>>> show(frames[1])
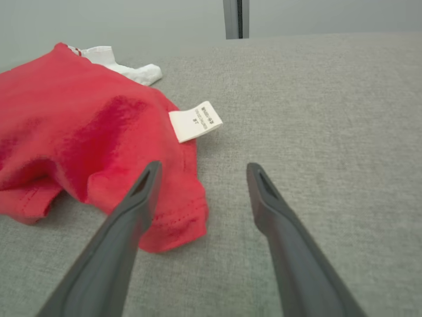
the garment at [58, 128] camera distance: 115 mm
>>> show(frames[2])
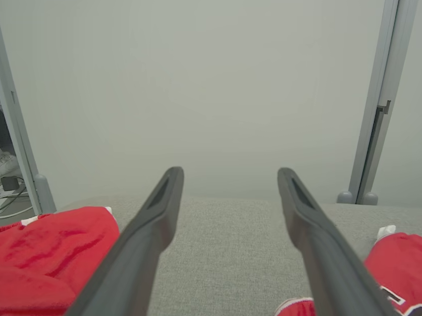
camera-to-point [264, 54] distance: 585 mm
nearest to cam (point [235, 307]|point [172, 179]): point [172, 179]
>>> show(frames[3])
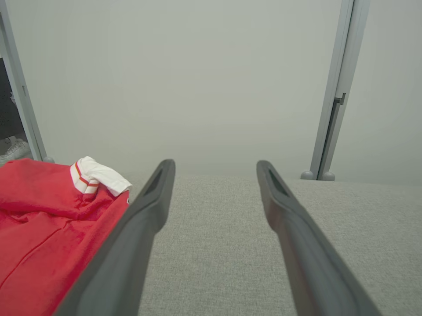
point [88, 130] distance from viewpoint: 766 mm
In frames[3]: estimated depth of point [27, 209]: 247 mm
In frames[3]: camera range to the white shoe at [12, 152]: 1222 mm
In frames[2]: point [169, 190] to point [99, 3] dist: 705 mm
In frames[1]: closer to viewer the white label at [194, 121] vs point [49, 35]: the white label at [194, 121]
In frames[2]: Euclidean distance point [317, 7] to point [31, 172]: 1001 mm
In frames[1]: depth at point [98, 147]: 122 mm
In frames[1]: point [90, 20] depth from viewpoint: 611 mm
